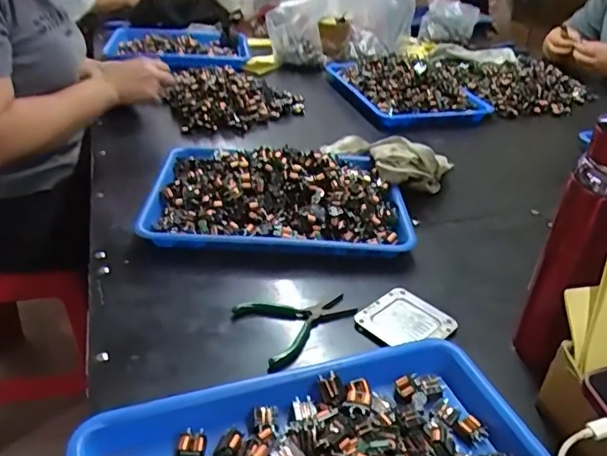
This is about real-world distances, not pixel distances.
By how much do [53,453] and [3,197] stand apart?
671 mm

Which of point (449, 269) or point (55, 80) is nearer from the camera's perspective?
point (449, 269)

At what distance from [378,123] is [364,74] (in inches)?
7.30

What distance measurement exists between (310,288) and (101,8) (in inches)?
46.42

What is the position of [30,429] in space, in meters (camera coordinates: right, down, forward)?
(-0.607, 0.448, 1.196)

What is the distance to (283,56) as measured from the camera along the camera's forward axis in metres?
1.290

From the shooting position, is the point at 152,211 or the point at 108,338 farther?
the point at 152,211

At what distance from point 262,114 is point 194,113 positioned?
131 mm

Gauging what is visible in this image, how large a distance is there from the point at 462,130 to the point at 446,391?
0.704 metres

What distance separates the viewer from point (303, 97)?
111.3cm

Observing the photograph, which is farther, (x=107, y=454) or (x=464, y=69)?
(x=464, y=69)

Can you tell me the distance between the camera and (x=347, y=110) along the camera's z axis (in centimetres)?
108.0

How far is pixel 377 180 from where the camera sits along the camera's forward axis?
76.4 cm

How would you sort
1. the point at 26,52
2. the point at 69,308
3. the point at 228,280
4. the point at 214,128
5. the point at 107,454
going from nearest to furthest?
the point at 107,454 < the point at 228,280 < the point at 26,52 < the point at 214,128 < the point at 69,308

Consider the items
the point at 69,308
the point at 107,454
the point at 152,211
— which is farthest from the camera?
the point at 69,308

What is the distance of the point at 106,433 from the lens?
39.7cm

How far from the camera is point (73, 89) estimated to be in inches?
32.90

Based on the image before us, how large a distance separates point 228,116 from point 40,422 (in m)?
0.810

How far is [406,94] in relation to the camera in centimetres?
107.3

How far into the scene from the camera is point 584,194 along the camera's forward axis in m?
0.446

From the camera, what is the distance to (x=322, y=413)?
1.400 feet

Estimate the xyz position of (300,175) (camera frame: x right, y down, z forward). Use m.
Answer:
(-0.004, -0.067, 0.689)

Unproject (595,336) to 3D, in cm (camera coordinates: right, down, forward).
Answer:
(23.7, 8.7, 43.6)
